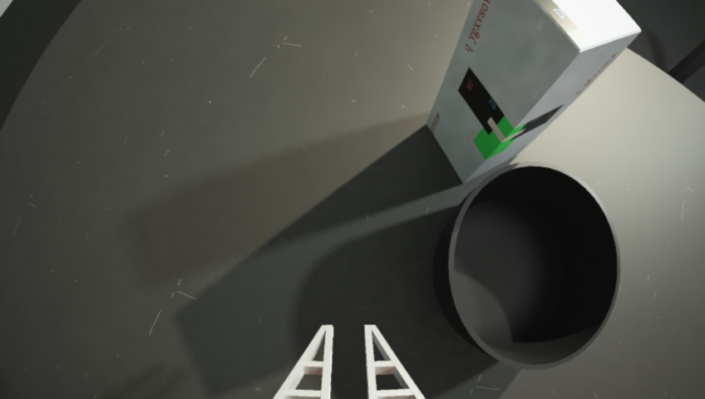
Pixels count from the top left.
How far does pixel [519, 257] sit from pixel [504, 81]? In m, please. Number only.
0.13
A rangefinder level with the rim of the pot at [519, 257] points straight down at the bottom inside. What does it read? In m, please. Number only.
0.05
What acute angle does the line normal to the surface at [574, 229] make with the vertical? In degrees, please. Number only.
84
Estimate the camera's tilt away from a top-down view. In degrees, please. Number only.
16
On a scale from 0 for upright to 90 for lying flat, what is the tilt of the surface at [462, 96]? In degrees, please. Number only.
0
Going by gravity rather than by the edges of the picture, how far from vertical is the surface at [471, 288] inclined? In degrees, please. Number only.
90
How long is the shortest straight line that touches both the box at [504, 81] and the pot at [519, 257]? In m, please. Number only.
0.01
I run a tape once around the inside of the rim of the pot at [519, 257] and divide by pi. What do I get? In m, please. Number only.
0.11
